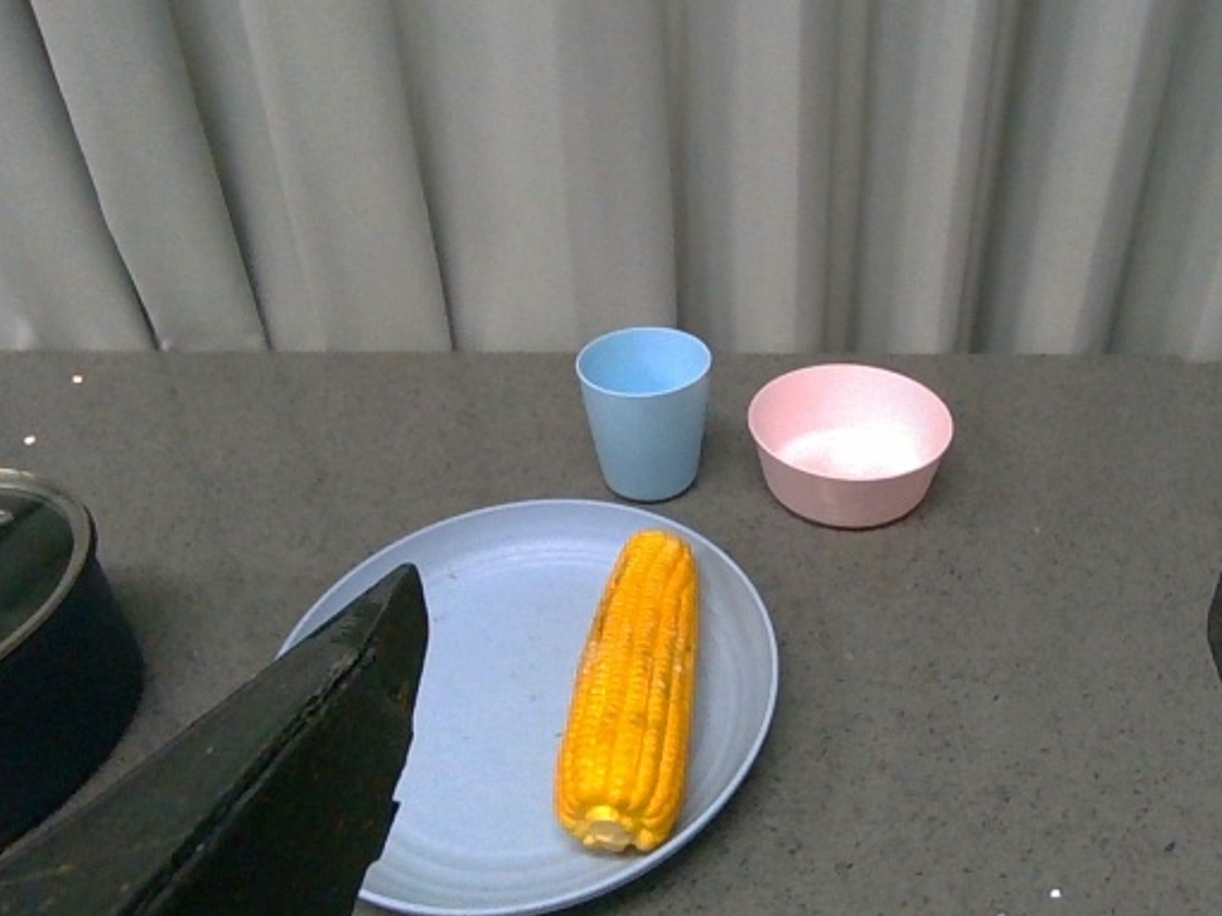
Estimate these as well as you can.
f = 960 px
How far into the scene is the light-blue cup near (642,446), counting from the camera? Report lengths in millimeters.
About 538 mm from the camera.
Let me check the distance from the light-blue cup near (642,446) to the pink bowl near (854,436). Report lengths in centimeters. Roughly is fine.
Around 15 cm.
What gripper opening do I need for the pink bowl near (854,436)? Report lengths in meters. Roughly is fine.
I'd estimate 0.11 m.
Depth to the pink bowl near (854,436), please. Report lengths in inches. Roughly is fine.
Approximately 24 in.
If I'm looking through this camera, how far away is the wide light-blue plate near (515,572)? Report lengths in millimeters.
Around 503 mm.
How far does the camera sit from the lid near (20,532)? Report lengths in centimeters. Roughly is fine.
I'd say 45 cm.
